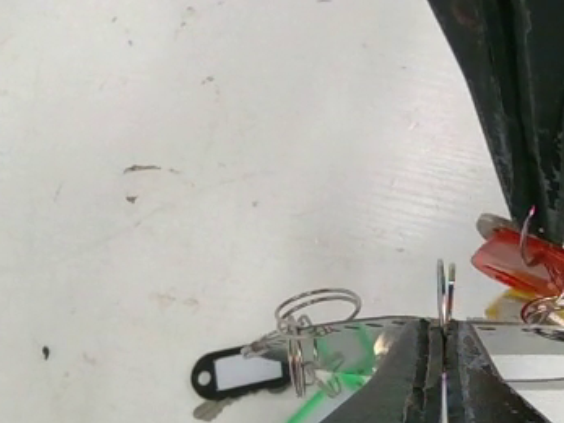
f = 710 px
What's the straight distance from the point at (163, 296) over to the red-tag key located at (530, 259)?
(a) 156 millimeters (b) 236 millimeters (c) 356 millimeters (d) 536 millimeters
(b)
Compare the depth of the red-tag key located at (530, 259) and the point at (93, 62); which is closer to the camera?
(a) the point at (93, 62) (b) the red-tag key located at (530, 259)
(b)
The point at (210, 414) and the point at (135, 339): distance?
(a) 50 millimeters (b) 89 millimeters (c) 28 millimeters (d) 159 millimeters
(a)
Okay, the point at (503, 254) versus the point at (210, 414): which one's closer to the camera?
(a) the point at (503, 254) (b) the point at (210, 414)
(a)
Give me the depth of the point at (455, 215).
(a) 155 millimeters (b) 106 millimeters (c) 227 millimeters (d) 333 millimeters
(d)
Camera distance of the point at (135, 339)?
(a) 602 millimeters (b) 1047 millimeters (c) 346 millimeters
(c)
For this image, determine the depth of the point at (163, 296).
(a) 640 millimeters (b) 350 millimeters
(b)
